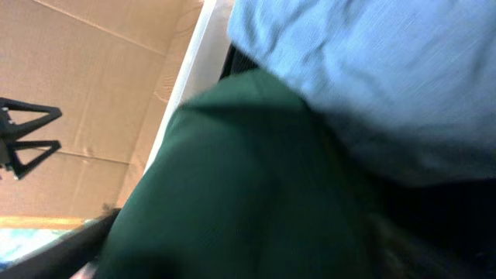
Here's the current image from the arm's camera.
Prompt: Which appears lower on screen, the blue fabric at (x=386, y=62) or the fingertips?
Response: the fingertips

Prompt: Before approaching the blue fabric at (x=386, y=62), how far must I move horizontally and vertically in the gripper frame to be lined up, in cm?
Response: right 5.7, up 5.7

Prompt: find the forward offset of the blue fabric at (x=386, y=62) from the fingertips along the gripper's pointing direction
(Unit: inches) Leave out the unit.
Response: 1.3

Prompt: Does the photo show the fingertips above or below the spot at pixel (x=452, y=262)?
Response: above

